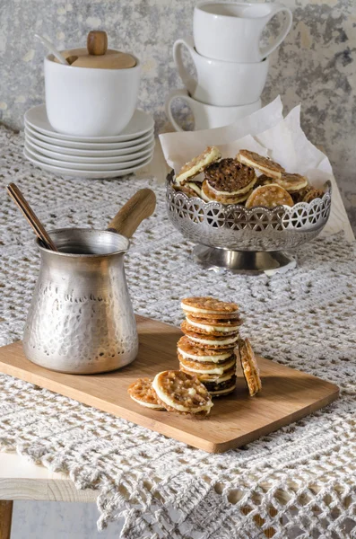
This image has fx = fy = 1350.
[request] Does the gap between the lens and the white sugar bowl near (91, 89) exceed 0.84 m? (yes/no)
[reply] yes
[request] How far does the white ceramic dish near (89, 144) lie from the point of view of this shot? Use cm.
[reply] Its depth is about 164.0 cm.
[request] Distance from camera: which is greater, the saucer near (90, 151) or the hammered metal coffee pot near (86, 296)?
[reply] The farther one is the saucer.
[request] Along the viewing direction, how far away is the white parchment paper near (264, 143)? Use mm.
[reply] I'd estimate 1479 mm.
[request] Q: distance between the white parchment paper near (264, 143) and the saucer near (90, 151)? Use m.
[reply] It comes to 0.254 m.
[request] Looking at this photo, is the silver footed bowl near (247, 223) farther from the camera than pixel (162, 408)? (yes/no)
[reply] yes
